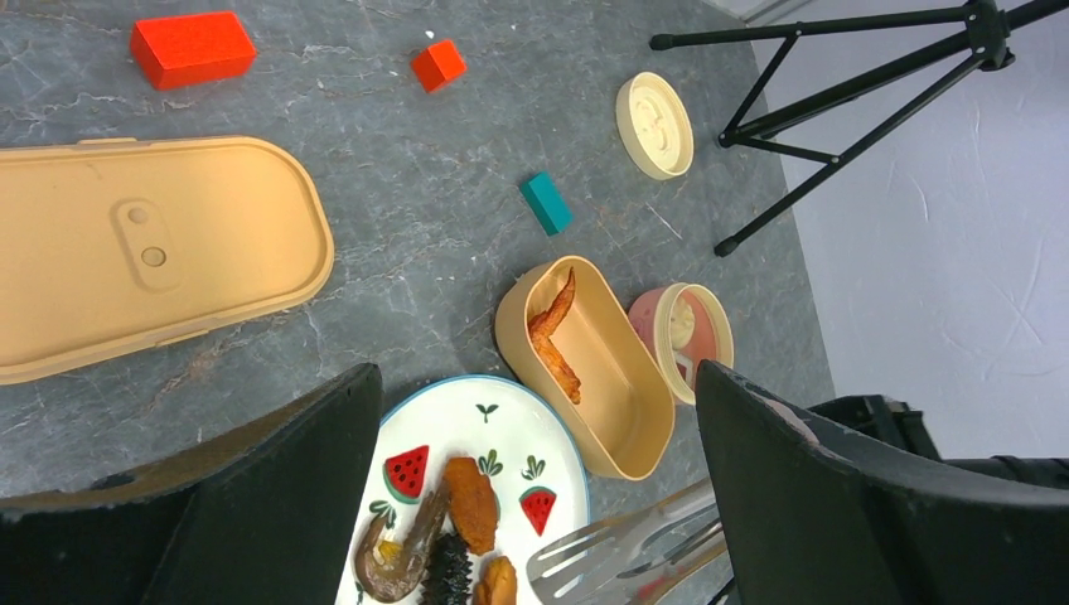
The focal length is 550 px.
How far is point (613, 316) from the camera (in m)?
0.466
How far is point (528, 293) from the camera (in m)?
0.390
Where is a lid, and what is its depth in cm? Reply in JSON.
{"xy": [165, 233], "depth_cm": 27.5}
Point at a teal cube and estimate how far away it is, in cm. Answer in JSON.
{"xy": [547, 204], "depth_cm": 46.1}
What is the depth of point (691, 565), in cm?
29.0
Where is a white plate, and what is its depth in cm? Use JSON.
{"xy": [439, 419], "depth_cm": 36.0}
